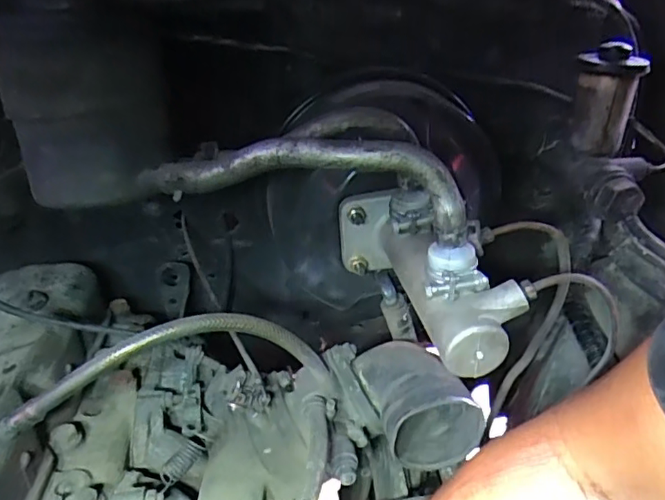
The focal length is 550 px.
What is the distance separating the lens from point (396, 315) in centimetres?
44.9

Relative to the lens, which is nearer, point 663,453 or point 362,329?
point 663,453

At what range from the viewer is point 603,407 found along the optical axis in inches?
10.82

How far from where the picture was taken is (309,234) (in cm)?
43.4

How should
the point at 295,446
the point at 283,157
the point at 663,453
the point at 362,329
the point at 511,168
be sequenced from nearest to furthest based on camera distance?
the point at 663,453
the point at 283,157
the point at 295,446
the point at 511,168
the point at 362,329

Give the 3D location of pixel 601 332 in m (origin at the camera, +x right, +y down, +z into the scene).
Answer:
(0.224, 0.069, 0.457)

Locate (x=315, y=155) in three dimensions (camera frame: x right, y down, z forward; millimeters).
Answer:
(-9, -50, 293)

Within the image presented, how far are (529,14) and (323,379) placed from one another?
1.151 ft

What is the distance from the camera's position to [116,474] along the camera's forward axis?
39.7cm

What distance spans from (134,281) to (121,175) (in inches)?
13.89

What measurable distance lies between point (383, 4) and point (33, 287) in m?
0.40

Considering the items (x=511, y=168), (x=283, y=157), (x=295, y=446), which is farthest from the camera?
(x=511, y=168)

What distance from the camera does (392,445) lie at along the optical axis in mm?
365

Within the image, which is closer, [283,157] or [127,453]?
[283,157]

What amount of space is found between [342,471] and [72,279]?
317 millimetres

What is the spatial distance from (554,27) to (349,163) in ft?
1.01

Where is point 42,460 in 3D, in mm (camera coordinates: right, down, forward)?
(-198, 143, 373)

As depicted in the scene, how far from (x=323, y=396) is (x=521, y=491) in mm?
149

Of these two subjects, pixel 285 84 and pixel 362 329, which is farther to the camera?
pixel 362 329

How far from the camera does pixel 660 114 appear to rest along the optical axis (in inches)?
23.52

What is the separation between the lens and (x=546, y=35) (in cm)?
48.6

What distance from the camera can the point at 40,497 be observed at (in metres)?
0.36

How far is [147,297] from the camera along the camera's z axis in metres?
0.67
